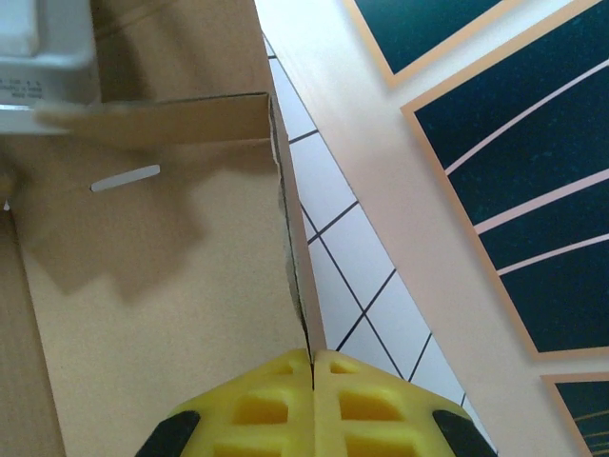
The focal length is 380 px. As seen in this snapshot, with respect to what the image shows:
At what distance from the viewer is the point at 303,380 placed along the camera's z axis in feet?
0.244

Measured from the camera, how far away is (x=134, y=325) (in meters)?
0.167

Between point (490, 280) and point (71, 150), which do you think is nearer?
point (71, 150)

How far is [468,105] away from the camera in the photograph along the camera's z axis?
0.362 m

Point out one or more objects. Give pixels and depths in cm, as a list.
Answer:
- short slit (126, 178): 16.3 cm
- sheet (171, 286): 16.3 cm

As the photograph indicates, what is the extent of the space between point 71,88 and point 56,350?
0.447 feet

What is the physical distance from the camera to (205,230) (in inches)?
6.29

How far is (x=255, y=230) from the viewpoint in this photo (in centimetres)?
15.8

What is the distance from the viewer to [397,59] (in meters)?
0.378

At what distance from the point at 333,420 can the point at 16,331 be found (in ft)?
0.598

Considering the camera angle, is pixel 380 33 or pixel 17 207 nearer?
pixel 17 207

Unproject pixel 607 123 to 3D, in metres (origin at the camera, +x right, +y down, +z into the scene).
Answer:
(0.255, -0.092, 0.312)

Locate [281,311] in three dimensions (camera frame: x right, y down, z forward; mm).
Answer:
(-9, 33, 155)

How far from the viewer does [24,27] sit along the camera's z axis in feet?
0.268

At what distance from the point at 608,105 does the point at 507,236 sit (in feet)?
0.471

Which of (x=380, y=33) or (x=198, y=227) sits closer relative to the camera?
(x=198, y=227)

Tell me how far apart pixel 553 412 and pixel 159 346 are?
49.0 cm

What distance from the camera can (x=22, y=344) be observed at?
0.176 m
